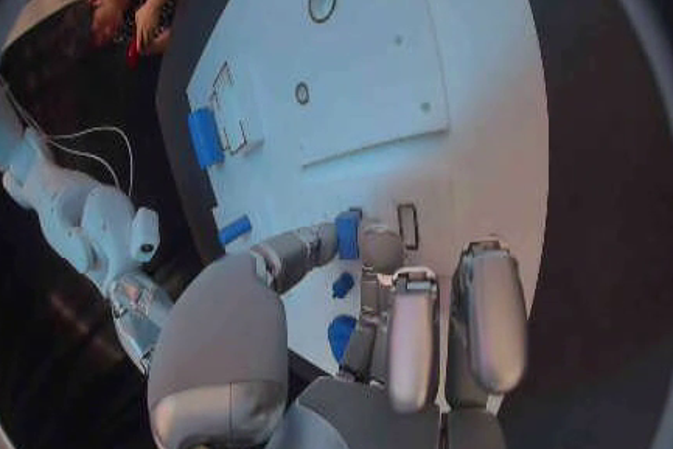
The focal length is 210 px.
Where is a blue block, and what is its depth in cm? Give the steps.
Pixel: (201, 125)
Edges: (198, 109), (211, 163)
Span in pixels = sqrt((211 - 198)^2 + (163 - 109)^2) = 56 px
Physical span ≈ 6.0 cm
Depth = focal length * physical span / span in pixels = 210 * 6.0 / 56 = 22.5 cm
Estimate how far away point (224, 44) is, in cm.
17.2
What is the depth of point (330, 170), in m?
0.15
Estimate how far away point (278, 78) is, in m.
0.14
